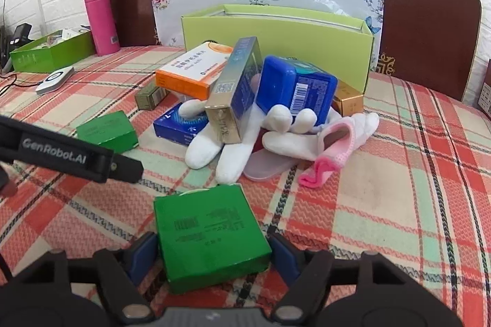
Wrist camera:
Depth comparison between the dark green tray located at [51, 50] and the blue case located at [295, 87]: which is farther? the dark green tray
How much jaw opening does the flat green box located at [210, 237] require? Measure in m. 0.053 m
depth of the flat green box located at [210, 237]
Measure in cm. 13.0 cm
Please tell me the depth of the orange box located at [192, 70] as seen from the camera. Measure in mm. 266 mm
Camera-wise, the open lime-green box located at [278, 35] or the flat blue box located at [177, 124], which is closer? the flat blue box
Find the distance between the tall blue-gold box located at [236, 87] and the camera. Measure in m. 0.202 m
